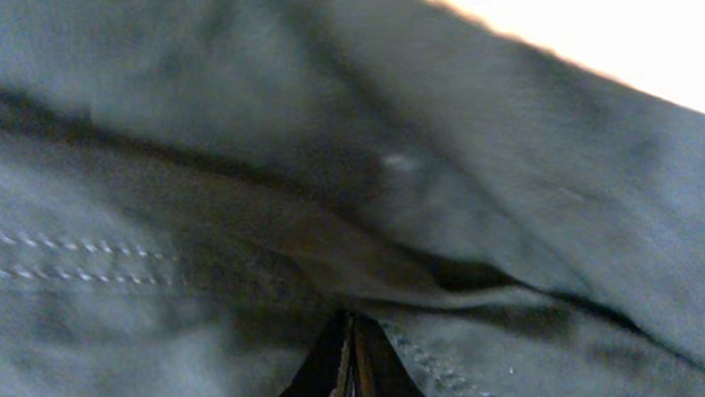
How far off is pixel 516,98 from pixel 56,257? I need it in cm. Roughly is fine. Answer: ~12 centimeters.
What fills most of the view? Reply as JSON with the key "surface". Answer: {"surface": "wrinkled fabric"}
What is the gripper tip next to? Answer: The gripper tip is right next to the folded, stitched cloth.
How far back from the lens is the black fabric near 355,221? I need it in cm. Roughly is fine. Answer: ~10 centimeters.
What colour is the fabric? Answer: The fabric is dark grey.
I need the actual distance from pixel 125,362 to the black fabric near 355,221, not the on-screen one. I need it in cm. Roughly is fine. Answer: ~8 centimeters.
